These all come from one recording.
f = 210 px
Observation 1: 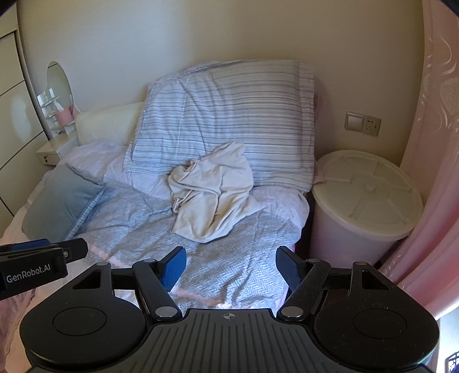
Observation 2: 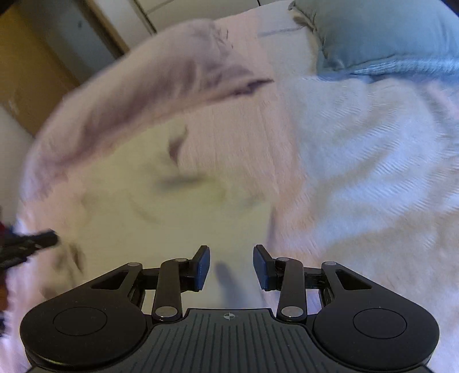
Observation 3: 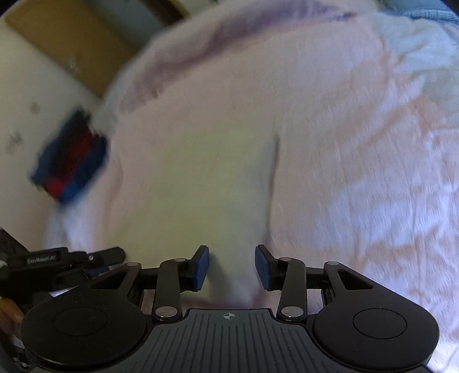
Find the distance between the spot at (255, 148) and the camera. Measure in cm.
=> 28.9 centimetres
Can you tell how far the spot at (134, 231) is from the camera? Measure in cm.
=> 33.1 centimetres
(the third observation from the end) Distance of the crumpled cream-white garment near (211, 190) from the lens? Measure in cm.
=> 68.6 centimetres
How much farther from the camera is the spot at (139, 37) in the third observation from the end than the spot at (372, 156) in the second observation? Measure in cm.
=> 62.1 centimetres
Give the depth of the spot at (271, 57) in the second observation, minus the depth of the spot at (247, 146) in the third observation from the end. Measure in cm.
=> -39.5 centimetres
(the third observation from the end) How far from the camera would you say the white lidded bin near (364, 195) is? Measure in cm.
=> 67.4 centimetres
